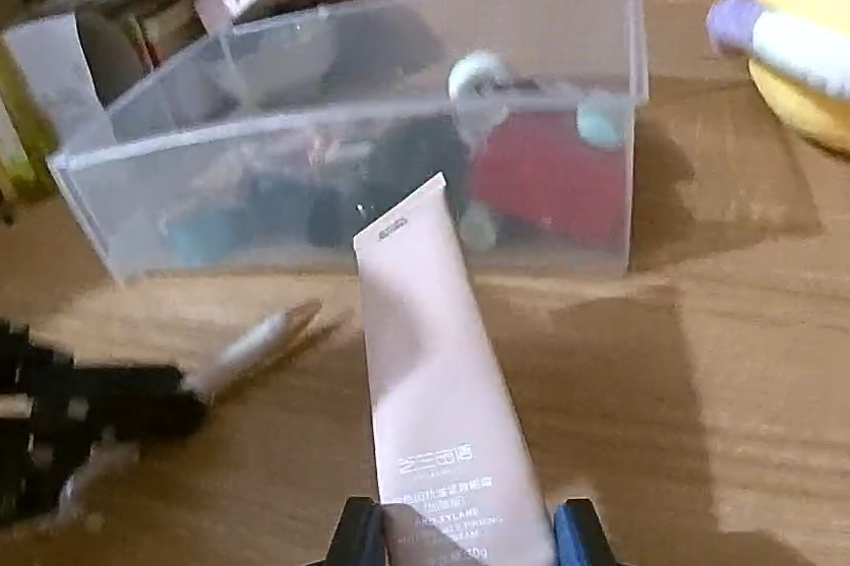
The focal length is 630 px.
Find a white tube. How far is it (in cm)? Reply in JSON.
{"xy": [466, 517], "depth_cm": 11.4}
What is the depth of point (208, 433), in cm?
20.7
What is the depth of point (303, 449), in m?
0.20
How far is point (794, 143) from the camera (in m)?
0.28
